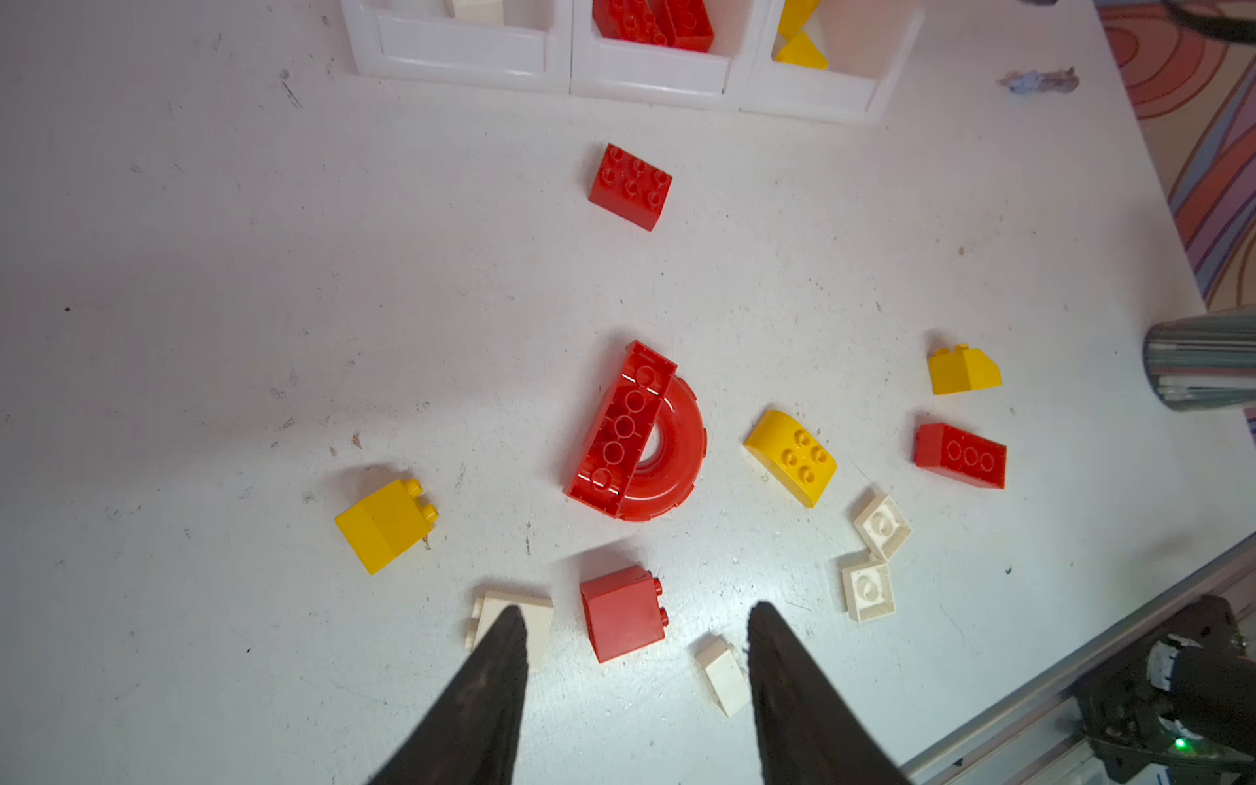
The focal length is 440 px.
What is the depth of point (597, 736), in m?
0.254
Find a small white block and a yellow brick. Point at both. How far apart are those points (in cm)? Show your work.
Small white block: pixel (717, 661), depth ≈ 26.5 cm
Yellow brick: pixel (782, 445), depth ≈ 29.2 cm
Gap in the image plane ≈ 12.8 cm
Depth gap = 29.2 − 26.5 = 2.7 cm
Straight-line distance = √(gap in the image plane² + depth gap²) = √(12.8² + 2.7²) = 13.1 cm
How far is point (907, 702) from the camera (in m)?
0.307
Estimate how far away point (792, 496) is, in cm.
30.7
